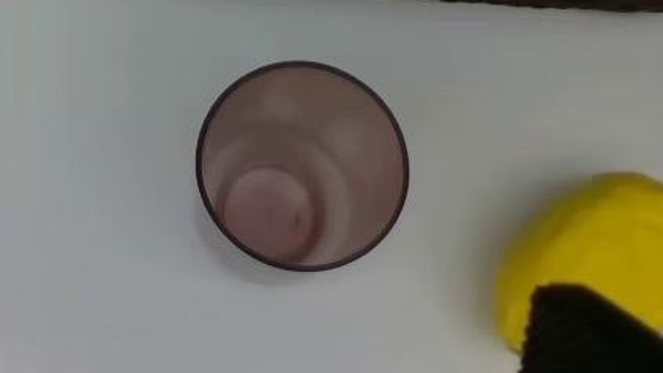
Suppose two copies of the gripped yellow lemon at (614, 236) slid sideways at the same speed in opposite directions. Which way, right or left, is the one that exits the photo last going?
A. right
B. left
B
If I want to set a napkin beside the cup at (302, 157) on the side away from the gripped yellow lemon at (614, 236), which side of the cup at (302, 157) is that in the image, right or left?
A. left
B. right
A
From the camera's view, to which side is the gripper displaced from the cup at (302, 157), left or right?
A. left
B. right
A
After a quarter turn clockwise of the image, which of the gripped yellow lemon at (614, 236) or the cup at (302, 157) lies closer to the left edge?
A. the gripped yellow lemon
B. the cup
A
Scanning upward from the bottom edge of the image, which of the gripped yellow lemon at (614, 236) or the cup at (302, 157) do you hit first?
A. the gripped yellow lemon
B. the cup
A
